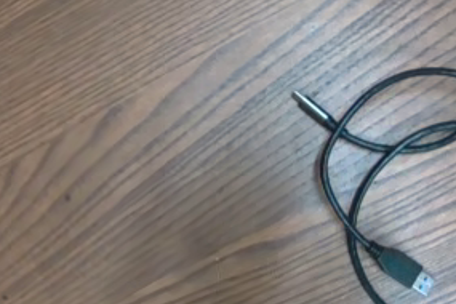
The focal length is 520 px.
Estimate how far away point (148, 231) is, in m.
0.35
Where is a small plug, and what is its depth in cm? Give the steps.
Position in the image: (399, 266)
Edge pixels: (370, 246), (431, 287)
Apparent size = sqrt((431 - 370)^2 + (287 - 246)^2) = 73 px
True size: about 4.5 cm
Depth = focal length * true size / apparent size = 520 * 4.5 / 73 = 32.1 cm
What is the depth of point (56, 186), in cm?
36.2
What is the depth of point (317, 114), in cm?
33.5
